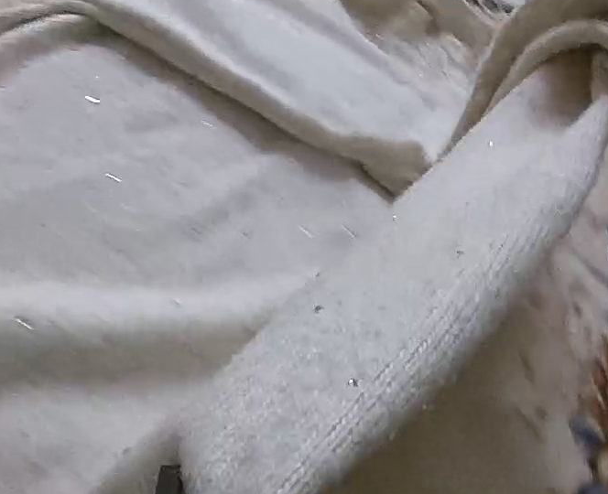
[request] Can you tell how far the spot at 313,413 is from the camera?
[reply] 111 millimeters
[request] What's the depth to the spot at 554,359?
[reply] 334 millimeters
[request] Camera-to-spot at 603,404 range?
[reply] 337 millimeters
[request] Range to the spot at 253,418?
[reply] 111 millimeters
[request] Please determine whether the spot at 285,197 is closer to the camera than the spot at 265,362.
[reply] no
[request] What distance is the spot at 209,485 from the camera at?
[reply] 101 millimeters
